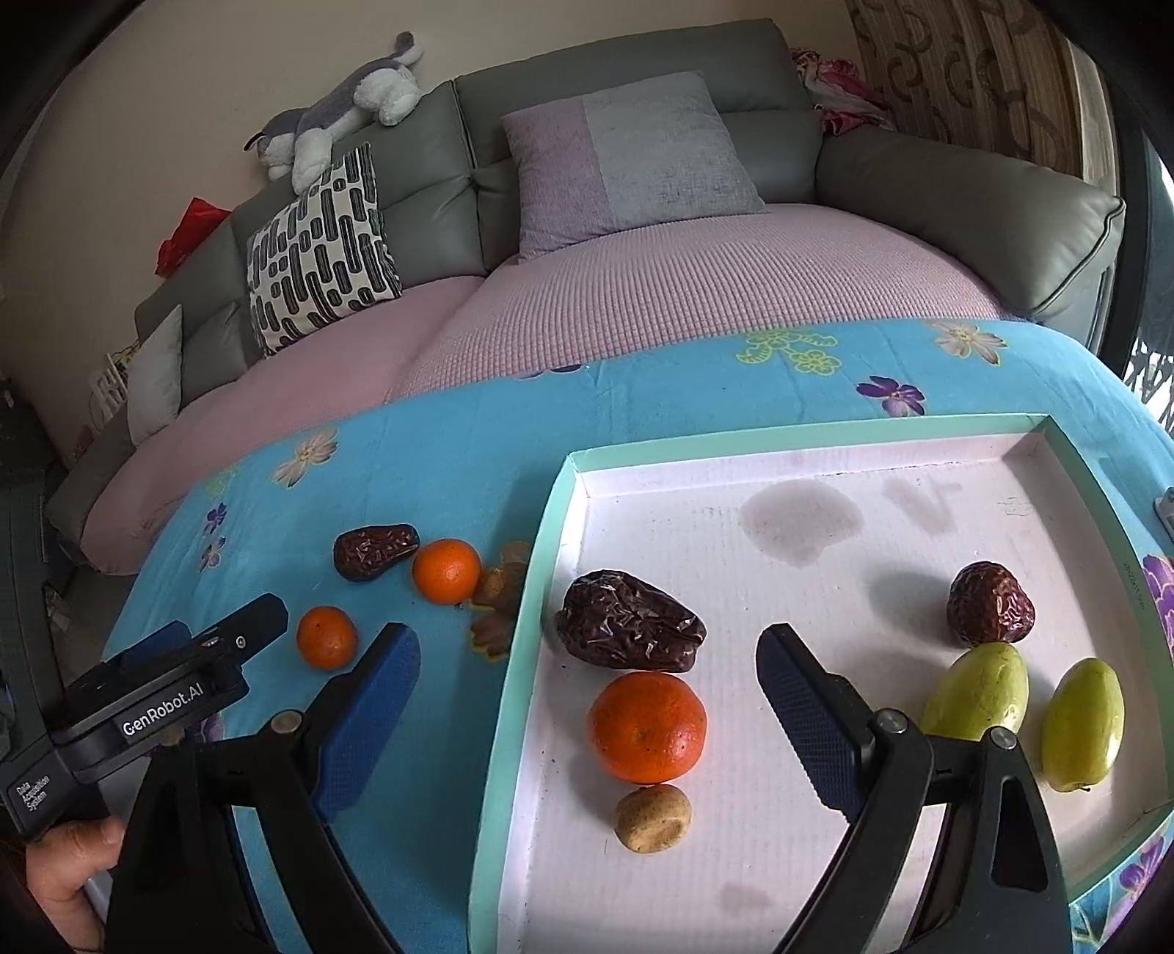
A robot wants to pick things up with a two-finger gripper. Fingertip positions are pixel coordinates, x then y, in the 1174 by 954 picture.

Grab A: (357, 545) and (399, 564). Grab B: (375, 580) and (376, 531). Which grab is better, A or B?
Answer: B

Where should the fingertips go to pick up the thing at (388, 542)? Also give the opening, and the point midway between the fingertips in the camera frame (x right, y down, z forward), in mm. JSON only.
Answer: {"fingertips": [[378, 522], [379, 590]], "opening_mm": 59, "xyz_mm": [-124, 29, 250]}

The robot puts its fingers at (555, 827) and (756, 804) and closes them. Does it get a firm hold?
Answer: Yes

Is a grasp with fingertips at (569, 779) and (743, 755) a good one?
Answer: Yes

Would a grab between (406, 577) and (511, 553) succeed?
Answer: Yes

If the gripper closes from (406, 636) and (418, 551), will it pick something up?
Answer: No

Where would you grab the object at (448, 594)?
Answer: [[415, 618], [495, 545]]

